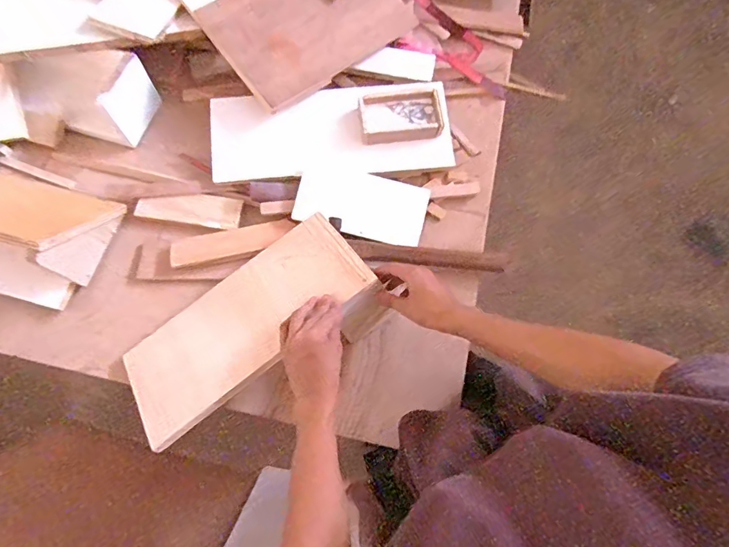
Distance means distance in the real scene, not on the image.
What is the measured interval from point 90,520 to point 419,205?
0.65 m

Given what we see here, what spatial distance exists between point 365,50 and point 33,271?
0.69 meters

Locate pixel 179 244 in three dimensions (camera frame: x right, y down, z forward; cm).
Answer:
(-32.3, -5.1, 76.1)

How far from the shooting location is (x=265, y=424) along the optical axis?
637 mm

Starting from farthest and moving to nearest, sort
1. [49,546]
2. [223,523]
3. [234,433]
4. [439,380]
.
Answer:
[439,380] → [234,433] → [223,523] → [49,546]

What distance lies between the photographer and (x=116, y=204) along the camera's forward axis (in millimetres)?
775

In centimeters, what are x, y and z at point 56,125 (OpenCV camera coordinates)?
(-57.5, -27.6, 81.5)

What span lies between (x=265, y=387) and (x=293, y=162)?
387mm

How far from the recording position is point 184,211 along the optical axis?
0.78m

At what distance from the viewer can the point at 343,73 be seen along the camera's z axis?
0.81 metres

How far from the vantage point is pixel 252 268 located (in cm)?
71.7

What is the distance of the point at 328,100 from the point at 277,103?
91 mm

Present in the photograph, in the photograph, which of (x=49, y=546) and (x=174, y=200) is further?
(x=174, y=200)

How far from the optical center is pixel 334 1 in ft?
2.59

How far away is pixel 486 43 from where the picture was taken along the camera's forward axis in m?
0.91

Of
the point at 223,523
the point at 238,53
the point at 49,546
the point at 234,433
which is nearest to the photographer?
the point at 49,546

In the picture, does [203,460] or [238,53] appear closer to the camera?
[203,460]

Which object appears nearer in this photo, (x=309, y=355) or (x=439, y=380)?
(x=309, y=355)

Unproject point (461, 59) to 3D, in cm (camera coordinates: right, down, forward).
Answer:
(20.0, -43.8, 89.3)

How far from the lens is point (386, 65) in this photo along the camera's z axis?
823mm

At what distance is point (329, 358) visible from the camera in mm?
583

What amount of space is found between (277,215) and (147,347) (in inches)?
11.81

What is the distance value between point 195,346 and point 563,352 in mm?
522
